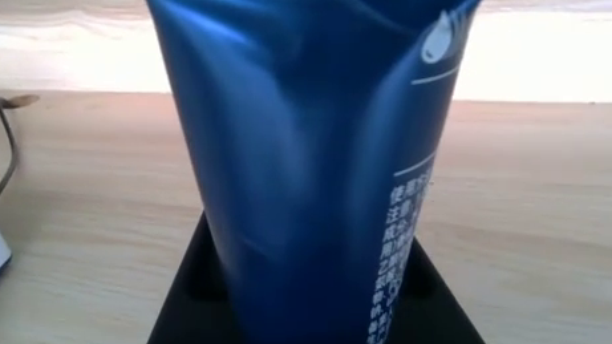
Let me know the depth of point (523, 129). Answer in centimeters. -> Point (523, 129) sits about 41.4 centimeters away.
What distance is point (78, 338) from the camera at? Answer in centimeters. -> The depth is 23.1 centimeters.
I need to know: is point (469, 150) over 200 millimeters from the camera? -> yes
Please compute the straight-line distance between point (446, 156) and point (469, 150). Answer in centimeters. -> My estimate is 2.1 centimeters.
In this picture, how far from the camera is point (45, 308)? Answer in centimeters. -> 24.9 centimeters, roughly.
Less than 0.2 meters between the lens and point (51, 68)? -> no
